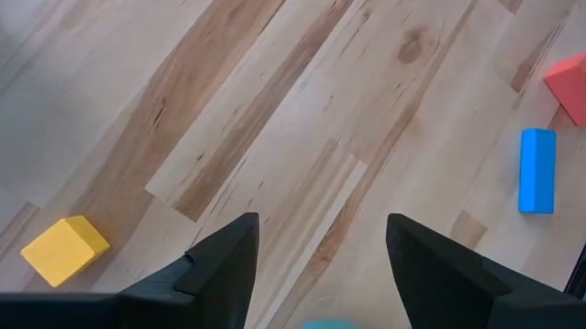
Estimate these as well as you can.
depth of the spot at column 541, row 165 The depth is 0.292 m.
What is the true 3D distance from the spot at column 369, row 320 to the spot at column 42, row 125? 0.284 m or so.
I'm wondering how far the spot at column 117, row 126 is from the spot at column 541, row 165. Just about 0.353 m.
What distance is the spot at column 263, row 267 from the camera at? Estimated at 0.254 m.
